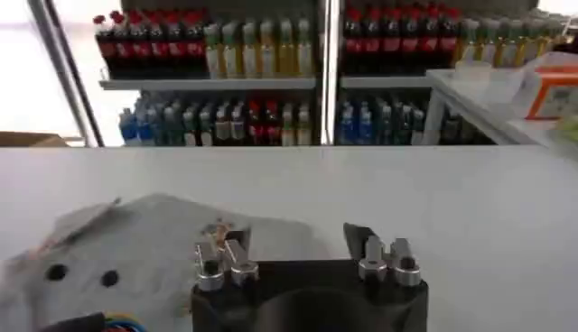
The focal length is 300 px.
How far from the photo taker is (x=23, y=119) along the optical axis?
81.99 inches

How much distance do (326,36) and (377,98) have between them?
0.464m

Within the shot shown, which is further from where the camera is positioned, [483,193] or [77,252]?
[483,193]

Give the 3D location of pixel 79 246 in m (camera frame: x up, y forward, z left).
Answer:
(-0.069, 0.271, 0.196)

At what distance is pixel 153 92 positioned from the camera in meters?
1.493

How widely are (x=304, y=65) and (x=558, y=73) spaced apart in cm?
79.1

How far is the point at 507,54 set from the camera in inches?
44.08

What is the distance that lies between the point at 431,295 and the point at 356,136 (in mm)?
1073

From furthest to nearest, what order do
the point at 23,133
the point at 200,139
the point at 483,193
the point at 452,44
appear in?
the point at 23,133
the point at 200,139
the point at 452,44
the point at 483,193

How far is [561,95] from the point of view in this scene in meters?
0.583

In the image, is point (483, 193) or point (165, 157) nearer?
point (483, 193)

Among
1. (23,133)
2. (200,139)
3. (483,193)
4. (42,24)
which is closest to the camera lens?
(483,193)

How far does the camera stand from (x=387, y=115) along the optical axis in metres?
1.229

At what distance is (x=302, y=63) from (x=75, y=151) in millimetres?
866

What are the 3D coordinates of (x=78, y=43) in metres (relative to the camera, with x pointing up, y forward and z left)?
(0.779, 1.802, 1.309)

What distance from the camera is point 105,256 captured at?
0.263m

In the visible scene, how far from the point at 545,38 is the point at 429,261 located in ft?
4.157

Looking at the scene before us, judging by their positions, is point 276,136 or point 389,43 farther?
point 276,136

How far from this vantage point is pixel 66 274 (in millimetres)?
244

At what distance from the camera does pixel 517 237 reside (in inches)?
12.61

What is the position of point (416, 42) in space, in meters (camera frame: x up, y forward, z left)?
(0.485, 1.119, -0.468)

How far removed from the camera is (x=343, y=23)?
1071mm

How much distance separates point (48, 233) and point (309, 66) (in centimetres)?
102.4
